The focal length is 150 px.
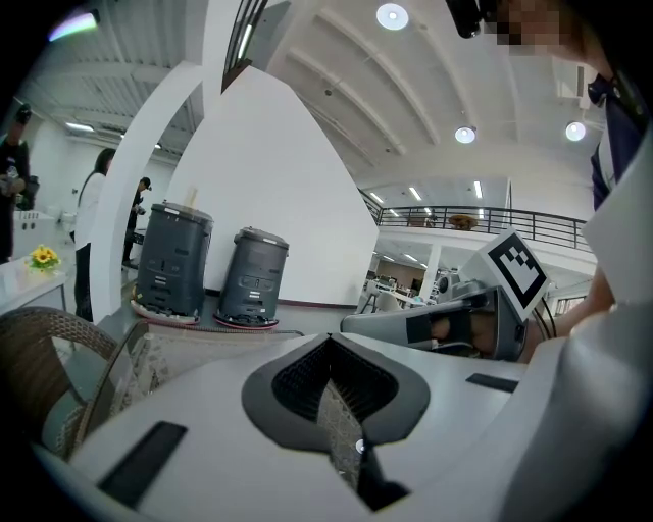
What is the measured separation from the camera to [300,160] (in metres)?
2.115

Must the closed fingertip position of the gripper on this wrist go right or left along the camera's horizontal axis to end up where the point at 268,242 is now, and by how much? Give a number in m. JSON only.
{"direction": "left", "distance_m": 0.571}

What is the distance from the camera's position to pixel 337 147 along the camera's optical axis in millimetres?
5657

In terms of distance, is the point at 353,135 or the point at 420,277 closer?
the point at 353,135

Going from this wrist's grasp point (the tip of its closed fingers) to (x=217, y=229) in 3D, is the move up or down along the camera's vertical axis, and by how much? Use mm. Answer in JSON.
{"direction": "up", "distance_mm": 432}

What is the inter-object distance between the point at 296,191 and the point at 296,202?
17.2cm

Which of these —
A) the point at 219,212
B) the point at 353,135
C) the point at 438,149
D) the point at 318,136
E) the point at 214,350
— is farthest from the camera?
the point at 353,135

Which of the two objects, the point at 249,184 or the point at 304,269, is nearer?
the point at 249,184

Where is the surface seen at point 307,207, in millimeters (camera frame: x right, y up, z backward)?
(-321, 834, -2352)

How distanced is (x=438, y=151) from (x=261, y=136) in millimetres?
5894

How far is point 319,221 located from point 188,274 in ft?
6.530

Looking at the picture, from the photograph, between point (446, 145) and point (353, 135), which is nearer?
point (446, 145)

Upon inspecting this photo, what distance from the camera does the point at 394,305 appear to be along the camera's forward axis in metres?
1.904

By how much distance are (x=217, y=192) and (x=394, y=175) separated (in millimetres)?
6190

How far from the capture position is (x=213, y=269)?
1.737m

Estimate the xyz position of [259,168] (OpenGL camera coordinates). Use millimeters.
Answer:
(-920, 1235, -1801)

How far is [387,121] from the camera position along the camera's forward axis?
4.085 m

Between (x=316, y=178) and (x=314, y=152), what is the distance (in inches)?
18.02

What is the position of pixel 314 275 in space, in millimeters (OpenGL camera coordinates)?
(-233, -281, -2705)

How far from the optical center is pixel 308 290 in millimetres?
2693

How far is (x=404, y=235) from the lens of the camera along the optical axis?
478.1 cm

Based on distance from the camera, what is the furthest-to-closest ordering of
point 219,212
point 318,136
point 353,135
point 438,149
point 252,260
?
point 353,135
point 438,149
point 318,136
point 219,212
point 252,260

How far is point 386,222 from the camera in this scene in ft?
19.329

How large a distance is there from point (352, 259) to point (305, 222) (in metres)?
1.314

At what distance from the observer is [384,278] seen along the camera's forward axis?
7635 mm

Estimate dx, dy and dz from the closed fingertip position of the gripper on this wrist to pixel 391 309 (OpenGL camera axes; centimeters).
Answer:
(83.9, -61.0, -181.3)

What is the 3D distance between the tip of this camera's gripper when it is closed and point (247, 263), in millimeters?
1457
